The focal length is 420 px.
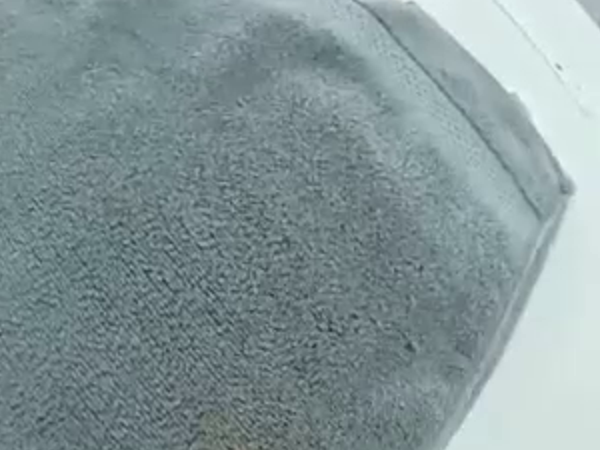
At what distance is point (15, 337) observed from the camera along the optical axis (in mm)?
93

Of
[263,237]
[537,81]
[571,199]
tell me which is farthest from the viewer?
[537,81]

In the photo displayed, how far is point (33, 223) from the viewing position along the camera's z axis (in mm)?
108

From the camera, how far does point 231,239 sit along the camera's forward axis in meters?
0.13

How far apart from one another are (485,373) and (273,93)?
14.0 centimetres

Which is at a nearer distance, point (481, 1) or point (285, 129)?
point (285, 129)

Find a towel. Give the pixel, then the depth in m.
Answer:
[133, 217], 0.122 m

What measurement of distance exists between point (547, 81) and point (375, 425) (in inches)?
13.73

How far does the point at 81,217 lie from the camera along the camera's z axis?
0.12 metres

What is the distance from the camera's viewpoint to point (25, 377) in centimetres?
9.0

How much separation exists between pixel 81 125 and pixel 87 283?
0.186 ft

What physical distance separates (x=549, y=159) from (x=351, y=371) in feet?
0.69

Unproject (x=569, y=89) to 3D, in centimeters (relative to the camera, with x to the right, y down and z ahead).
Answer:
(27.1, -14.9, 35.1)

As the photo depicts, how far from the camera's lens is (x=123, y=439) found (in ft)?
0.31

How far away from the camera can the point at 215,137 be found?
14.5 centimetres

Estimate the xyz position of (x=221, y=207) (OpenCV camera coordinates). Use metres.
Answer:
(-0.025, -0.006, 0.134)

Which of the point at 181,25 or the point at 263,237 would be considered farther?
the point at 181,25

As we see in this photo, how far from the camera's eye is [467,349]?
0.495ft
